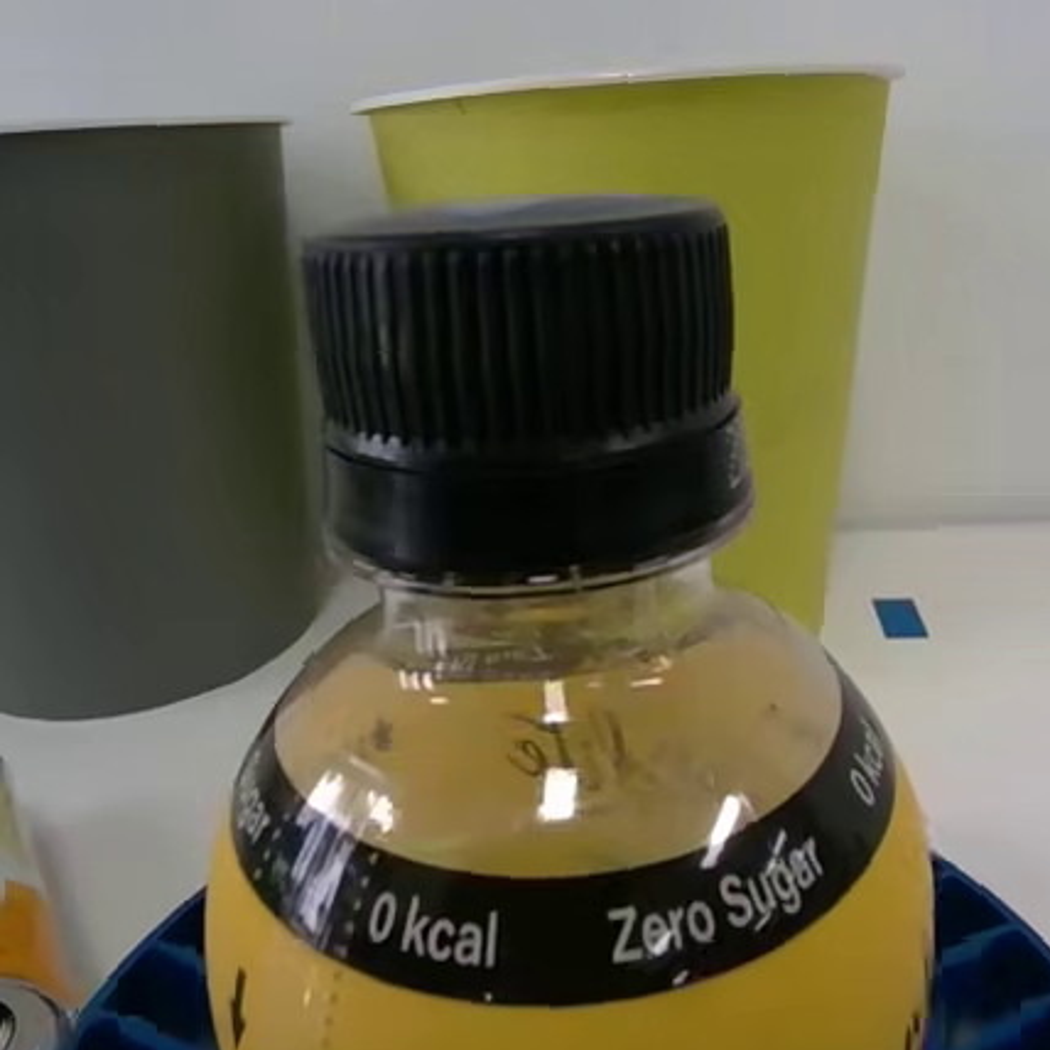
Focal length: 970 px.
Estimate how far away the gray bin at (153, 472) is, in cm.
38.6
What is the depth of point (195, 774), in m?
0.361
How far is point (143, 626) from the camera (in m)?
0.392
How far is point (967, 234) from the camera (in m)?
0.468
